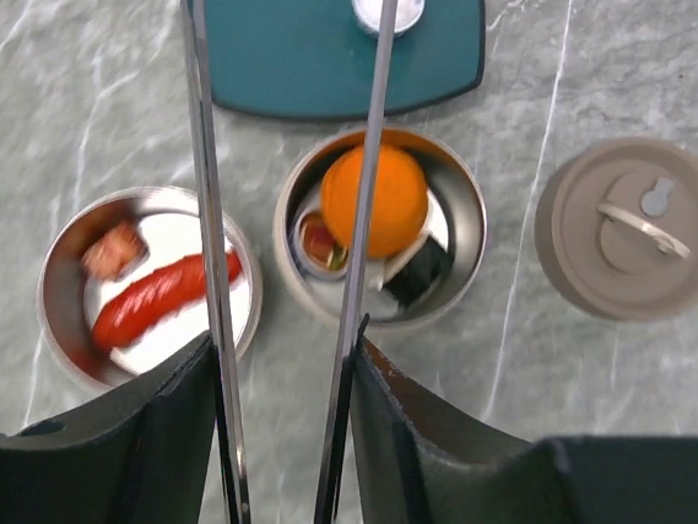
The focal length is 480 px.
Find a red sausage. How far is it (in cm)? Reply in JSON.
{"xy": [171, 287], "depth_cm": 26.7}
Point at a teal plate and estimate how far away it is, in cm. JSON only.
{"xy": [293, 54], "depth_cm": 29.7}
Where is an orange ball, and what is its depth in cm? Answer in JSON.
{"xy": [399, 211], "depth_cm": 25.2}
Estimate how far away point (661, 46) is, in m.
0.321
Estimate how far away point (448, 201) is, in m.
0.284
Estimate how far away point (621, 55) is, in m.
0.320
